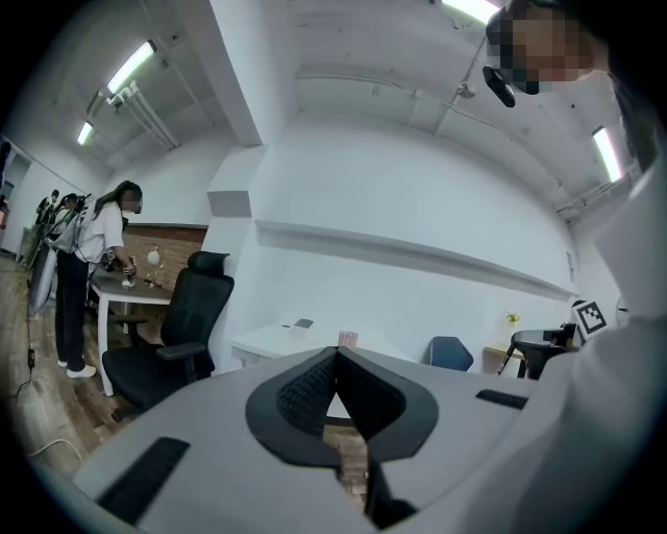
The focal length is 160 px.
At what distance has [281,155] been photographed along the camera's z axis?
4.173 ft

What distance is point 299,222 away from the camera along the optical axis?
109.8cm

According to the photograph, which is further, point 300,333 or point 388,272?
point 388,272

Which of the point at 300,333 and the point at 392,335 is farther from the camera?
the point at 392,335

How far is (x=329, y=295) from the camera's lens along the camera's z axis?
1145 mm

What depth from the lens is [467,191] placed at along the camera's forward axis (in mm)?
1195

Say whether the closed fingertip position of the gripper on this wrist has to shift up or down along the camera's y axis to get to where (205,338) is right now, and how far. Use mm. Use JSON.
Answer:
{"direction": "down", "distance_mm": 350}

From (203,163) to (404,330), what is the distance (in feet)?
8.948

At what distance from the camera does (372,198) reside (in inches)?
45.14

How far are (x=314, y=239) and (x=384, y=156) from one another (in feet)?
3.364

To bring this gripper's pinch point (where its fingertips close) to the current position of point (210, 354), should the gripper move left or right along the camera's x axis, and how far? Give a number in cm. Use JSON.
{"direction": "left", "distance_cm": 70.5}

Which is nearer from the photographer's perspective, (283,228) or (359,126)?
(283,228)

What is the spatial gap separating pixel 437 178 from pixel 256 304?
1932mm

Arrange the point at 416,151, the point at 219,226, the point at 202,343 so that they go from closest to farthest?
the point at 202,343, the point at 219,226, the point at 416,151

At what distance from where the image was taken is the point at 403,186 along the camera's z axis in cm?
118.2

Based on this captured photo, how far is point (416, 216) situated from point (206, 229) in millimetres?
1861

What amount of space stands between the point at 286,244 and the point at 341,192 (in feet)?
1.979

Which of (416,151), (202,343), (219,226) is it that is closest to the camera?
(202,343)

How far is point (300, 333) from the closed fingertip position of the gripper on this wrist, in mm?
758

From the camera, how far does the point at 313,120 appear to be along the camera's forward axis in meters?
1.421

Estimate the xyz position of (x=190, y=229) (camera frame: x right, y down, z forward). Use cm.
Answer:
(-147.0, -37.5, 125.8)

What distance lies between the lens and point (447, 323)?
1079 mm

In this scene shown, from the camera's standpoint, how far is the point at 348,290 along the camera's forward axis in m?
1.151

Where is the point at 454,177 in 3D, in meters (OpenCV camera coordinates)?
(1.221, -0.897, 1.231)

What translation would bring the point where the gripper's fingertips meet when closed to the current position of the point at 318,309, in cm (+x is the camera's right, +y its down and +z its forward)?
(-12.2, 26.0, 101.5)

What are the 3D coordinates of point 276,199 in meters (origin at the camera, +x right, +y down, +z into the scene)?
(-0.453, -0.530, 1.151)

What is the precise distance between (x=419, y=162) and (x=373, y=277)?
4.052 ft
